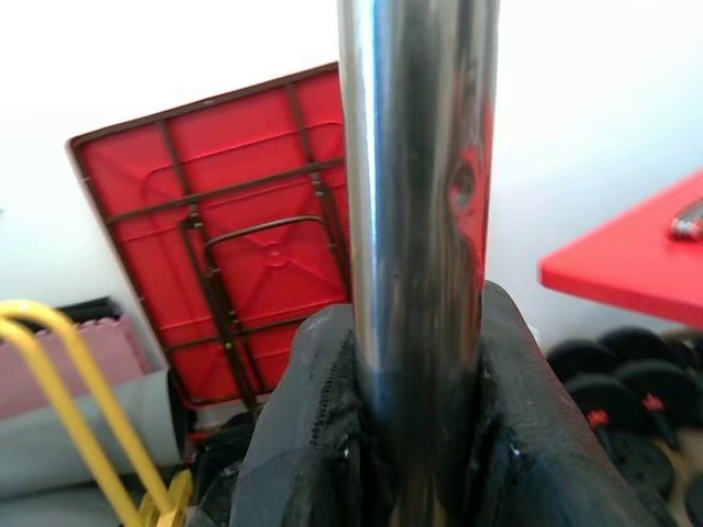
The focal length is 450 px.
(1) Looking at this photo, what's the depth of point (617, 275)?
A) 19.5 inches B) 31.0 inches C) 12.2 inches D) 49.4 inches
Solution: A) 19.5 inches
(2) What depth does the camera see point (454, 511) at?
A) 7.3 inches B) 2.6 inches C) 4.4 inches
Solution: B) 2.6 inches
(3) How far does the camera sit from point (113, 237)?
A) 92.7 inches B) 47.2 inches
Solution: B) 47.2 inches
